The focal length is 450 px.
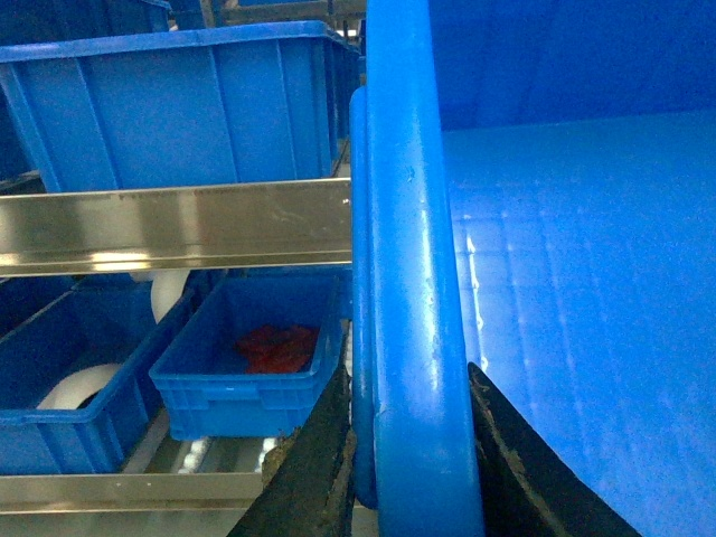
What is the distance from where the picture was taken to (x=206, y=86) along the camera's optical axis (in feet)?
1.45

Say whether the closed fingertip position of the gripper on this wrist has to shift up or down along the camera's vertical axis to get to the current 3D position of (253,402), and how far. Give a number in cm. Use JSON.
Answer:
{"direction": "down", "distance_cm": 20.7}

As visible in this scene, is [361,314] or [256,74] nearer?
[361,314]

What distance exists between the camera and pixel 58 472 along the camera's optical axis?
2.610ft

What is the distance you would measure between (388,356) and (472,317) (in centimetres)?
17.1

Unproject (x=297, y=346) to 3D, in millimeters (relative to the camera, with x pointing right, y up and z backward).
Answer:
(-176, -167, -1114)

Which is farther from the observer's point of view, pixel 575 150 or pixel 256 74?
pixel 256 74

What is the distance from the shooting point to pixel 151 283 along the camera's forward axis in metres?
1.04

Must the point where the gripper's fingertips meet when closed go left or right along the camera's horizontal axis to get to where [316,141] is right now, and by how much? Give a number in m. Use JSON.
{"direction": "left", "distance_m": 0.064}

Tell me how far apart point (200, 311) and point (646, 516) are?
97.9cm

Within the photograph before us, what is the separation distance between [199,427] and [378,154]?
0.89 m

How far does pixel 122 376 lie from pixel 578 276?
0.82 metres

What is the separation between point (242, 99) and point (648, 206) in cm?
36.7

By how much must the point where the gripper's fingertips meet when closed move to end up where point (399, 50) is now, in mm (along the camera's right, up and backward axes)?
(-1, 75, -4)

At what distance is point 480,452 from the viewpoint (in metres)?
0.07

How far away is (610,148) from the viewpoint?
0.28 metres

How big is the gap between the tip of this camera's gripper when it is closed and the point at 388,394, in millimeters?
27

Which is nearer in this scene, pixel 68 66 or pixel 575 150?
pixel 575 150

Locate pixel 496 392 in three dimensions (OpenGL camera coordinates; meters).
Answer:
(0.023, -0.020, -0.081)

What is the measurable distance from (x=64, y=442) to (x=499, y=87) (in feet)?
2.87

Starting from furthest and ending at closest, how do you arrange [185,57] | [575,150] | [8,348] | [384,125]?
[8,348]
[185,57]
[575,150]
[384,125]

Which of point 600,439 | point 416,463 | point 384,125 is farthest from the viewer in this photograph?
point 600,439

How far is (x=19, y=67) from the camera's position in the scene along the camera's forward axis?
1.448ft

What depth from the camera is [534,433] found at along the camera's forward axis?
2.84 inches

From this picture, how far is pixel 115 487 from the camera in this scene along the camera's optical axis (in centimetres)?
80.4

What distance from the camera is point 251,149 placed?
0.47 meters

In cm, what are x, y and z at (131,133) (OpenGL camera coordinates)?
(-24.6, 15.1, -46.8)
